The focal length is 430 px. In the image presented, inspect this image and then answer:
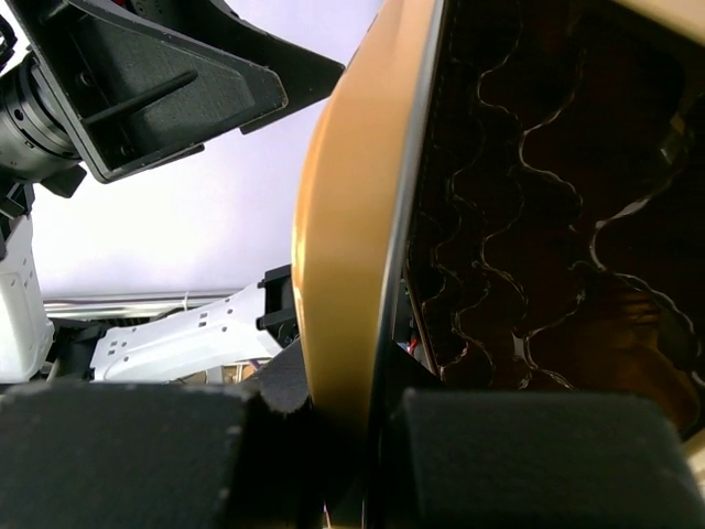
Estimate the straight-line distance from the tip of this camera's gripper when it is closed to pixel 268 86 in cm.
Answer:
9.1

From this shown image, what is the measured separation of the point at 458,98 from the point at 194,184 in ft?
1.790

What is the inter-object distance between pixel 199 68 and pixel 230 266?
0.621 m

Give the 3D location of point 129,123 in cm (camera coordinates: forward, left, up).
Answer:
(18.0, 9.4, 5.9)

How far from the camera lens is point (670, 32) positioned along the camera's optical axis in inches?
3.10

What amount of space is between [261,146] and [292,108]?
1.330 ft

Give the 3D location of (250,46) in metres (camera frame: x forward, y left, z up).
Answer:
(0.245, 0.059, 0.124)

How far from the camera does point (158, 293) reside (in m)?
0.769

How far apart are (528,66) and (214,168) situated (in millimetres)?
569

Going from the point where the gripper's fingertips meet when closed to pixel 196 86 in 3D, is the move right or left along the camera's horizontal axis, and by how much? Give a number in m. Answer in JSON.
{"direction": "left", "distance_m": 0.059}

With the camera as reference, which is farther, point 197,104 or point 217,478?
point 197,104

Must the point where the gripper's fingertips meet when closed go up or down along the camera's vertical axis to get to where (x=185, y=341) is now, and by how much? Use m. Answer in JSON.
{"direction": "down", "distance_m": 0.054}

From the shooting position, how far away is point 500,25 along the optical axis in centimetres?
17.9

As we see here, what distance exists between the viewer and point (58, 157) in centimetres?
24.6

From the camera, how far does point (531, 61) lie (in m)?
0.153

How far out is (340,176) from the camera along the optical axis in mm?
63

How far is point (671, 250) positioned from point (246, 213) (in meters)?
0.661

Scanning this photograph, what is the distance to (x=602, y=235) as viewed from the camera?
0.098 m

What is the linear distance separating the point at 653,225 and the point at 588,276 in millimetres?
21

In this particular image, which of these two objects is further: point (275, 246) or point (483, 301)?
point (275, 246)

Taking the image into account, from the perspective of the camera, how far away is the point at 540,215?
0.482 feet

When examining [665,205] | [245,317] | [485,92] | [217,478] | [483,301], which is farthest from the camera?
[245,317]

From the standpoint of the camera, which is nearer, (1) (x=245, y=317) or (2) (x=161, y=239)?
(1) (x=245, y=317)

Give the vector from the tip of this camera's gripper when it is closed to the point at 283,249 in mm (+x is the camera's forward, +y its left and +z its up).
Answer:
(604, 120, 43)

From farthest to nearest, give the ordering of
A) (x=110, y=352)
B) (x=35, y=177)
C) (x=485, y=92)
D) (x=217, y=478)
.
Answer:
(x=110, y=352) > (x=35, y=177) > (x=485, y=92) > (x=217, y=478)

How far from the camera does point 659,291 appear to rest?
0.093 meters

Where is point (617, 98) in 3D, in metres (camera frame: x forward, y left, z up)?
(0.120, -0.074, 0.047)
